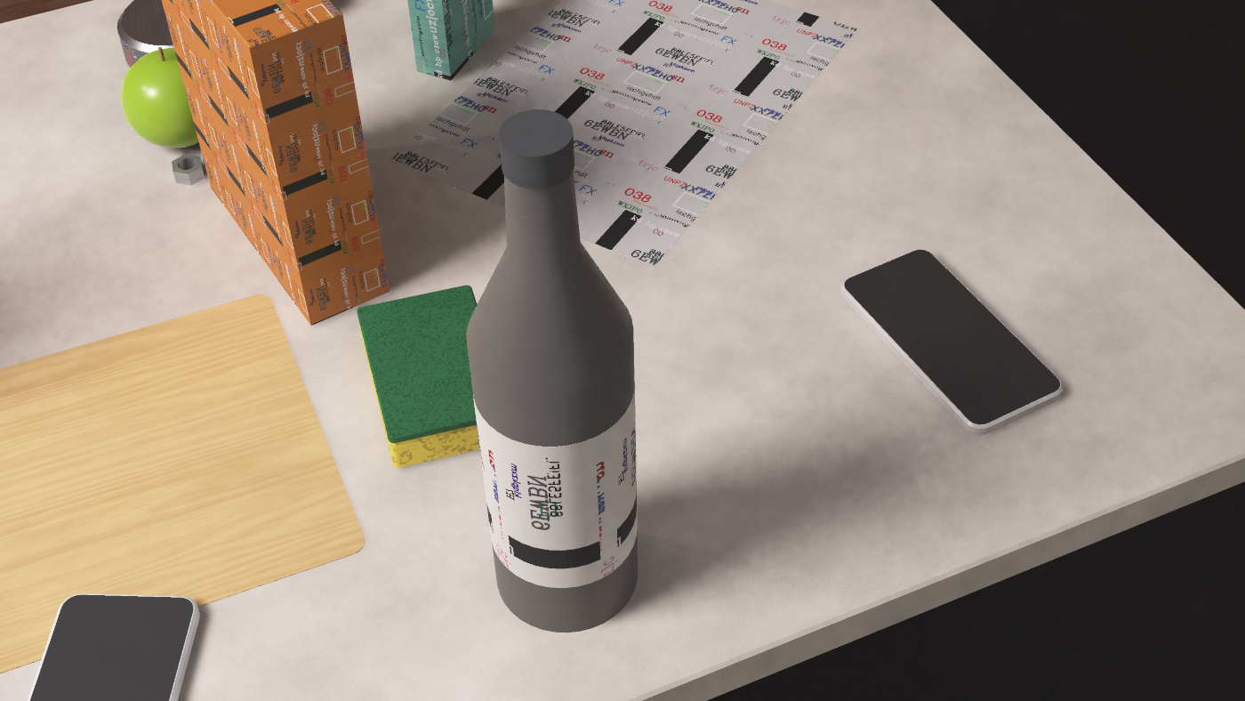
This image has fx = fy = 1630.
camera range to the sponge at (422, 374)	36.9in
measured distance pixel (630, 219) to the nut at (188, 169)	11.9in
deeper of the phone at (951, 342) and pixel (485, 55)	Pixel (485, 55)
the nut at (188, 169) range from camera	43.1in
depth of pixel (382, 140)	44.5in
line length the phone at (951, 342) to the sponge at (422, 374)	12.4in
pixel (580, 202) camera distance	42.6in
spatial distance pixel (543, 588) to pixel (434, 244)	12.3in
